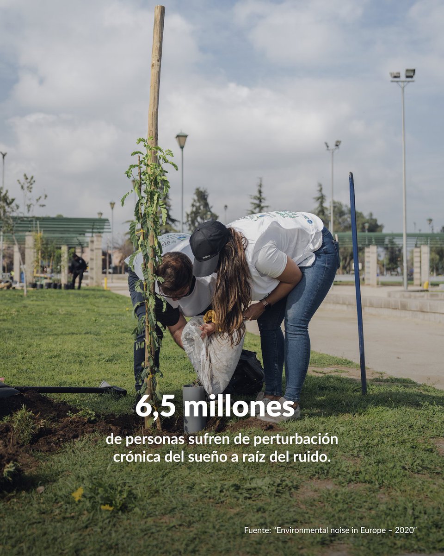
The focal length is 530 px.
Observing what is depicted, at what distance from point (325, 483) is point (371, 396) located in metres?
1.92

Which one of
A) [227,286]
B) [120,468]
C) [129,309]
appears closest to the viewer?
[120,468]

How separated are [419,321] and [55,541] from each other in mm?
11438

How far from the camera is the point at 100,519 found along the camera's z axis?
90.1 inches

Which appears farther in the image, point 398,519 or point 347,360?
point 347,360

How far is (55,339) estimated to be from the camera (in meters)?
8.01

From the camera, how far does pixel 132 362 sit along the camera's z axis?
20.2 feet

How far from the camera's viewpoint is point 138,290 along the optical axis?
132 inches

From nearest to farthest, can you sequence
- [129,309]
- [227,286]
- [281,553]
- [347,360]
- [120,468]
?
[281,553], [120,468], [227,286], [347,360], [129,309]

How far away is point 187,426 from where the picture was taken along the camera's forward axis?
3.48m

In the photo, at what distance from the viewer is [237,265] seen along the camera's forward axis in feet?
11.0

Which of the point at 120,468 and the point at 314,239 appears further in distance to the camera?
the point at 314,239

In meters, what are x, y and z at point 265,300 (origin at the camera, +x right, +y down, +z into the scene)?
(0.30, 0.16, 3.75)

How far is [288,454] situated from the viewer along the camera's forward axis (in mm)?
3059

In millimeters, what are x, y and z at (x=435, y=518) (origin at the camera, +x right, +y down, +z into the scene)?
(926, 1038, 2311)

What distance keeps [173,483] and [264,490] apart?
1.51ft

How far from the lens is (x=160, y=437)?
332 centimetres

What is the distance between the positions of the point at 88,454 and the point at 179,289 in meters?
1.14

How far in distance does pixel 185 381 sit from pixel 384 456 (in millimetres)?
2406

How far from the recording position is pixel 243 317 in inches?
139

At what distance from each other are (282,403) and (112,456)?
4.25 ft

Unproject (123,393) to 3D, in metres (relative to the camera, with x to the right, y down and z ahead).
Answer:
(-0.82, 0.96, 4.45)

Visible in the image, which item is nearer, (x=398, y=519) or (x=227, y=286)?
(x=398, y=519)
